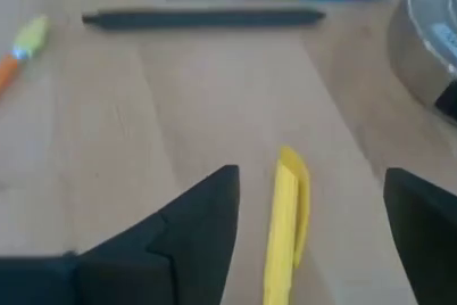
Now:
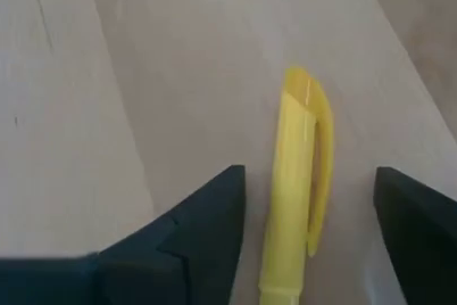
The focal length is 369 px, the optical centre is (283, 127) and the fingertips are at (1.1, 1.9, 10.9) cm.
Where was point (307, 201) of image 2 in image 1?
[294, 232]
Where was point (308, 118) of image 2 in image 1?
[294, 179]
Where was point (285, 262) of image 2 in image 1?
[280, 269]
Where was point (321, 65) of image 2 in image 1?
[301, 146]
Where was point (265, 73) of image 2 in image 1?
[266, 151]
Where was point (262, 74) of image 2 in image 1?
[264, 151]
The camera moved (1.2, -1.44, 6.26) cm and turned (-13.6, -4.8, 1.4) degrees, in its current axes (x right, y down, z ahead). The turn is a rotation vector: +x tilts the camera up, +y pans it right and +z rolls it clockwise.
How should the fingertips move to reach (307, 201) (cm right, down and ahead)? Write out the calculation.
In image 1: (294, 232)
Lens distortion: small
With the camera's turn undone = (294, 232) rotated by (13.6, 4.8, -1.4) degrees = (326, 141)
Disparity in y = 141 − 201 = -60 px
Pixels from centre = 141 − 127 = 14 px
Depth = (focal length × move down − pixels from centre × move ahead) / disparity = (369 × (-1.44) − 14 × 6.26) / (-60) = (-531.36 − 87.64) / (-60) = -619 / (-60) = 10.3 cm
Right of the camera = (x − centre x) × depth / focal length = (307 − 283) × 10.3 / 369 = 0.7 cm
Down from the camera = (y − centre y) × depth / focal length = (201 − 127) × 10.3 / 369 = 2.1 cm
From the fingertips = (right, down, depth) − fingertips = (0.7, 2.1, 10.3) − (1.1, 1.9, 10.9) = (-0.4, 0.2, -0.6) cm
Between the fingers? yes
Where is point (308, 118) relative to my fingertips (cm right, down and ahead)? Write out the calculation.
In image 1: (294, 179)
Lens distortion: small
With the camera's turn undone = (294, 179) rotated by (13.6, 4.8, -1.4) degrees = (325, 90)
Disparity in y = 90 − 118 = -28 px
Pixels from centre = 90 − 127 = -37 px
Depth = (focal length × move down − pixels from centre × move ahead) / disparity = (369 × (-1.44) − (-37) × 6.26) / (-28) = (-531.36 − (-231.62)) / (-28) = -299.74 / (-28) = 10.7 cm
Right of the camera = (x − centre x) × depth / focal length = (308 − 283) × 10.7 / 369 = 0.7 cm
Down from the camera = (y − centre y) × depth / focal length = (118 − 127) × 10.7 / 369 = -0.3 cm
From the fingertips = (right, down, depth) − fingertips = (0.7, -0.3, 10.7) − (1.1, 1.9, 10.9) = (-0.4, -2.2, -0.2) cm
Between the fingers? no
